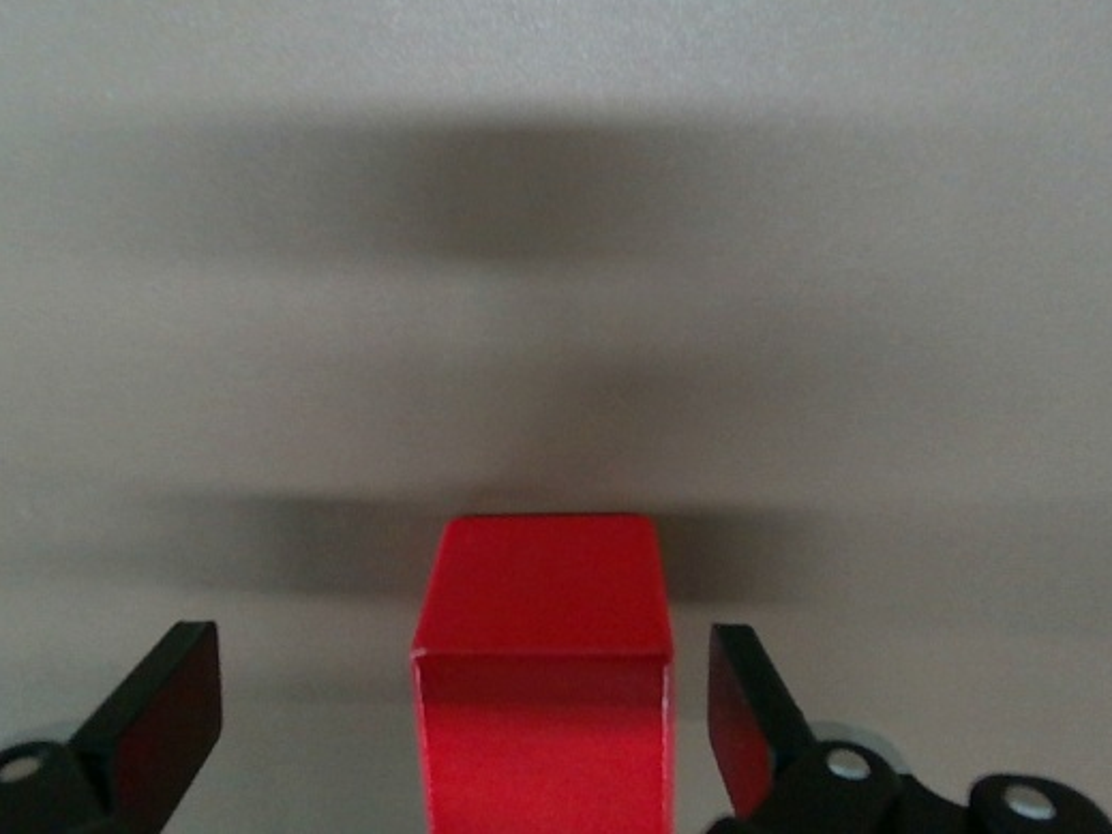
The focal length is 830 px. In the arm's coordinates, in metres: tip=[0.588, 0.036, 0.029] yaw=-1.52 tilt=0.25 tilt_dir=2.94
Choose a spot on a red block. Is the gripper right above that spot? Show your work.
Red block: at (543, 663)
Where the gripper would land: (466, 642)
Gap right in the image ~ 0.015 m
Gap up in the image ~ 0.005 m (as if seen from straight overhead; perspective puts the point's pixel below the landing spot)
Image right, in the arm's axes = (cos(yaw), sin(yaw)) = (cos(-1.52), sin(-1.52)) = (0.051, -0.999)
Image up, in the arm's axes = (-sin(yaw), cos(yaw)) = (0.999, 0.051)
Move = gap right * image right + gap up * image up = 0.015 * (0.051, -0.999) + 0.005 * (0.999, 0.051) = (0.006, -0.015) m
Target = tip + move = (0.588, 0.036) + (0.006, -0.015) = (0.594, 0.021) m
Length of the move = sqrt(0.006**2 + (-0.015)**2) = 0.016 m
Lined up (within 0.02 m)? 0.016 < 0.02, so yes
